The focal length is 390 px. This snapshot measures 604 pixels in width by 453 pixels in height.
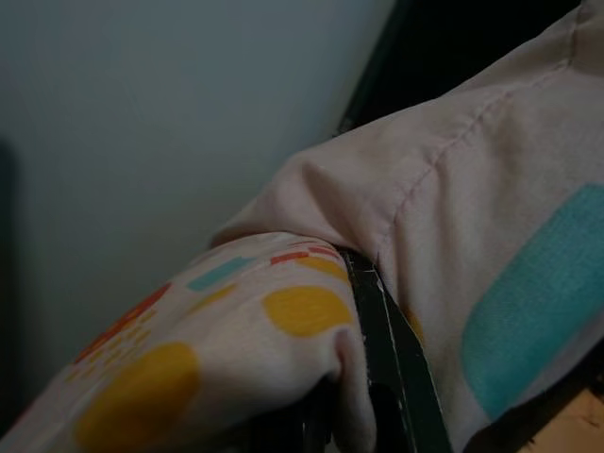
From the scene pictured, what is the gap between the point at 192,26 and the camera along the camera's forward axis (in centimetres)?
45.9

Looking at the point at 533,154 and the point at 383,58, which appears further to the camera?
the point at 383,58

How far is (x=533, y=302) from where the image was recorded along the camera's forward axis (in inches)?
2.92

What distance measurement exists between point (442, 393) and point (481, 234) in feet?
0.118

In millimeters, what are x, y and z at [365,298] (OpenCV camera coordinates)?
(11, 14, 73)

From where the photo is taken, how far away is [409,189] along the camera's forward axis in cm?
9.7

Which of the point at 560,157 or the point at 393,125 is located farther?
the point at 393,125

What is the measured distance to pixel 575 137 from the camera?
89 mm

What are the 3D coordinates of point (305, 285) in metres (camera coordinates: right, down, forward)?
(0.000, 0.011, 0.068)

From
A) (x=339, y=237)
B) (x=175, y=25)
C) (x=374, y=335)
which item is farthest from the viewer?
(x=175, y=25)

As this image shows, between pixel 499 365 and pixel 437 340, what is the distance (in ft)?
0.040

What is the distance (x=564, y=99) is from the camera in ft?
0.325

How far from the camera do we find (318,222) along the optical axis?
0.361 feet

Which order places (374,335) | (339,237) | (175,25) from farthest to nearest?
(175,25)
(339,237)
(374,335)

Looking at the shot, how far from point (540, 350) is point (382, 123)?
0.087 m

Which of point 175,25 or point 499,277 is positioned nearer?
point 499,277

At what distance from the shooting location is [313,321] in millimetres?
62

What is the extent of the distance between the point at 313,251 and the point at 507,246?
42 mm

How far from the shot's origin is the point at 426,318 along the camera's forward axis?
8.1cm

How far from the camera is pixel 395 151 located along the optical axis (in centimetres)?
10.9

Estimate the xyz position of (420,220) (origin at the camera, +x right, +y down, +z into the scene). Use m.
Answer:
(0.028, -0.001, 0.093)

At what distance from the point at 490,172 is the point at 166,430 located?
0.089 m
